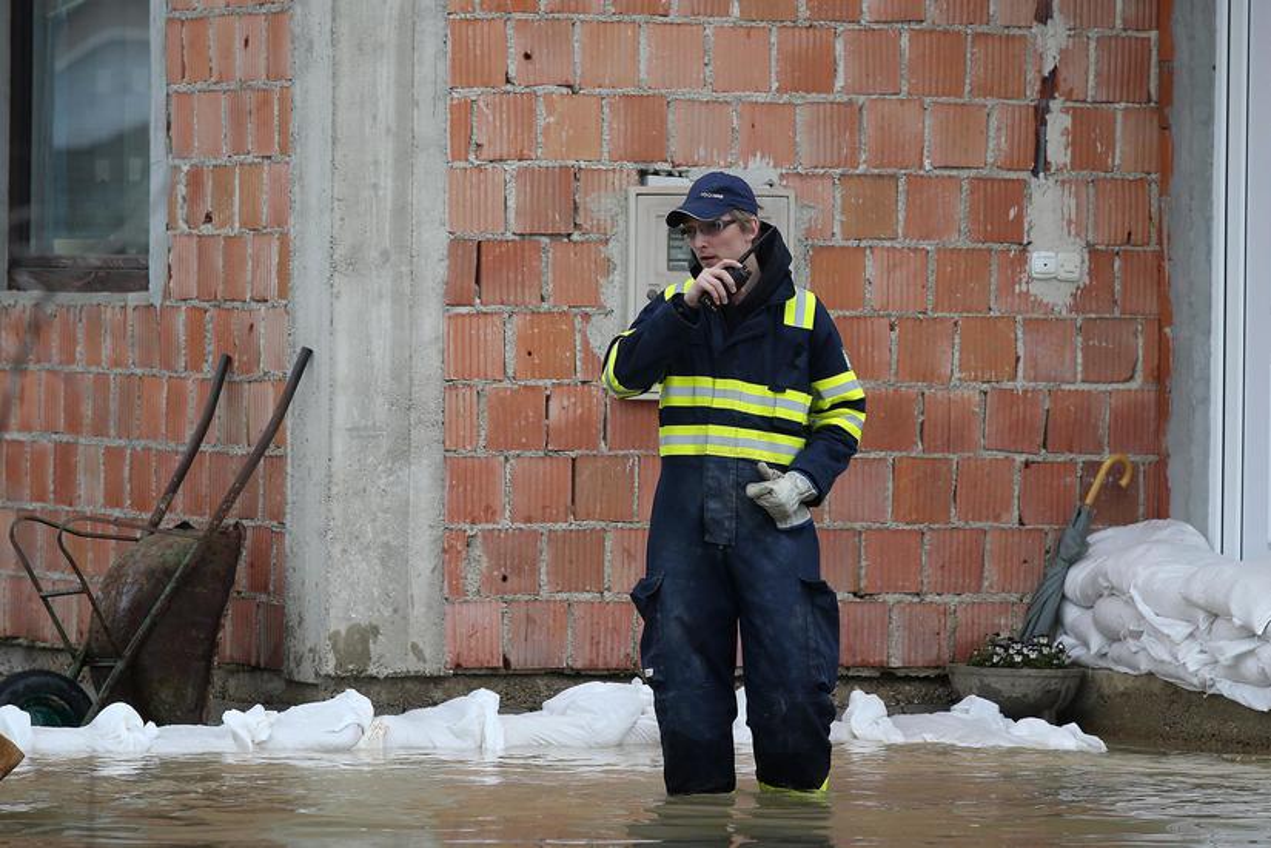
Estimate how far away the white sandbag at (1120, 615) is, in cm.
1871.9
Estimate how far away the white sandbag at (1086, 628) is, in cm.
1923.4
